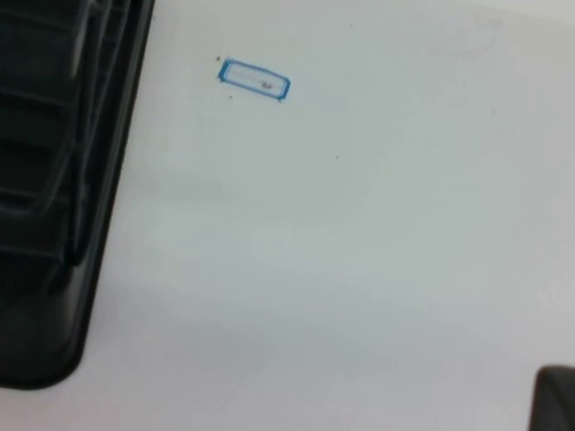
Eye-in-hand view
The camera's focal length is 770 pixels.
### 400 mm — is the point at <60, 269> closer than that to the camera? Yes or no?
Yes

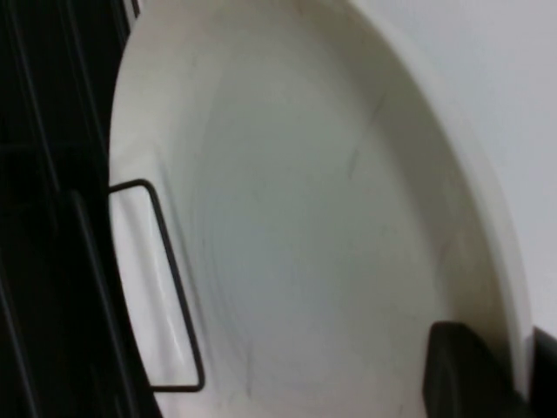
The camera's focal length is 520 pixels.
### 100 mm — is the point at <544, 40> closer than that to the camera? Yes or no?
No

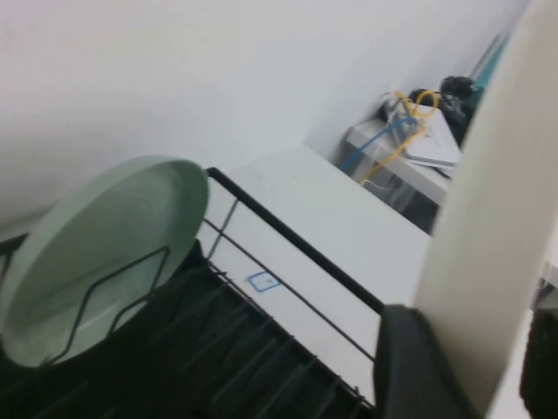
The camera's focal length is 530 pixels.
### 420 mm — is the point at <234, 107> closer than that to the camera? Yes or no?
No

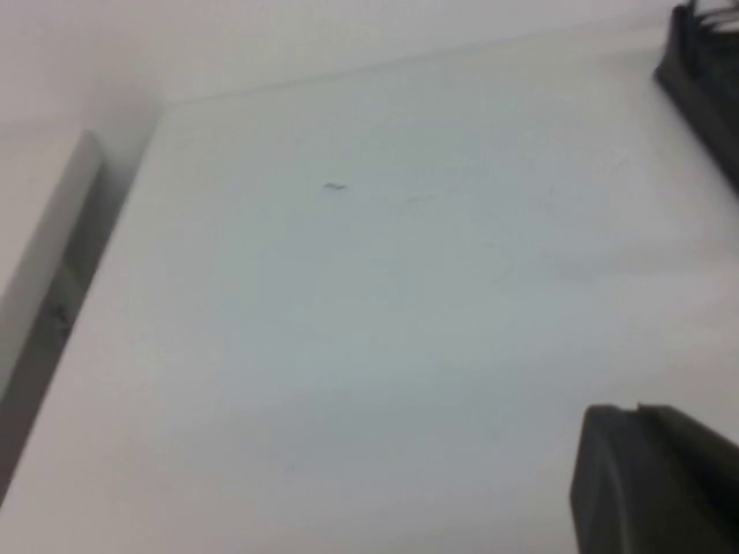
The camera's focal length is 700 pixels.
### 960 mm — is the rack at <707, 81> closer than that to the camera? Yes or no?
Yes

